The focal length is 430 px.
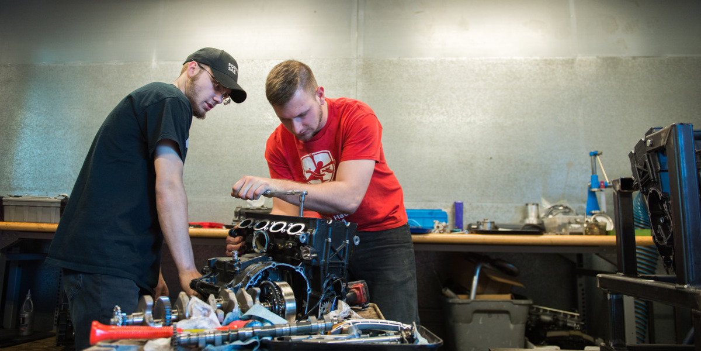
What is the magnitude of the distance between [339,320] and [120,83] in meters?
3.53

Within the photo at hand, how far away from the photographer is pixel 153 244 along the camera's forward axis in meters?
1.46

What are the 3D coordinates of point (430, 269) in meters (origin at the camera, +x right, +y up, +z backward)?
(0.66, -0.77, -3.53)

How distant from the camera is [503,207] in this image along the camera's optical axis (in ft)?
11.3

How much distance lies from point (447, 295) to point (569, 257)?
1077 mm

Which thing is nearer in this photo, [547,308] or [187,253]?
[187,253]

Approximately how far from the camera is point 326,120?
1.83 metres

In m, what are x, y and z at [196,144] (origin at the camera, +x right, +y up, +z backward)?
(-1.30, 0.26, -3.61)

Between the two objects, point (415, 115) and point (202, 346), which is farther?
point (415, 115)

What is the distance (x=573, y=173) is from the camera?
3.42 metres

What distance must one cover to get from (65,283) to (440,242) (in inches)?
77.9

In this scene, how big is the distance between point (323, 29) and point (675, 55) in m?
2.90

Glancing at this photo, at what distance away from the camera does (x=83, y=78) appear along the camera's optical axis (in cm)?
374

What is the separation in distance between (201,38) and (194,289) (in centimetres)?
307

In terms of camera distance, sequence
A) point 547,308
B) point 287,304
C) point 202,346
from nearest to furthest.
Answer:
1. point 202,346
2. point 287,304
3. point 547,308

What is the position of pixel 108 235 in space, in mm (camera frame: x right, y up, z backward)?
(-749, -186, -1327)

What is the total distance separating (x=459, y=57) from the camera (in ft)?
11.7

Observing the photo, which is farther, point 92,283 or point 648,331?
point 648,331

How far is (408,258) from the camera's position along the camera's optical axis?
1.89m

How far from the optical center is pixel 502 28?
3.58m

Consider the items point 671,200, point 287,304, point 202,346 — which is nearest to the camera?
point 202,346

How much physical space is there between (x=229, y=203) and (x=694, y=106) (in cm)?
386

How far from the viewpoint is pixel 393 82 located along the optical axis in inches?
140
